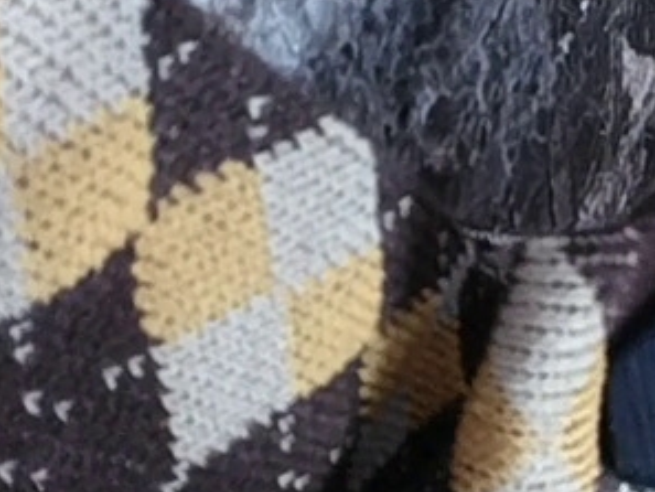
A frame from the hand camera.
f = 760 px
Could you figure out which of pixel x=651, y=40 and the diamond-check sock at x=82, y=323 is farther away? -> pixel x=651, y=40
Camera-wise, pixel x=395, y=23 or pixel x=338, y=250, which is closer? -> pixel x=338, y=250
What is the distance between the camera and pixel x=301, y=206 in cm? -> 6.6 centimeters
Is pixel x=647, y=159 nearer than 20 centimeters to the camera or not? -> yes
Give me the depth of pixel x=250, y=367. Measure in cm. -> 6.6 centimeters
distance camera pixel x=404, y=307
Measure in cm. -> 7.5 centimeters
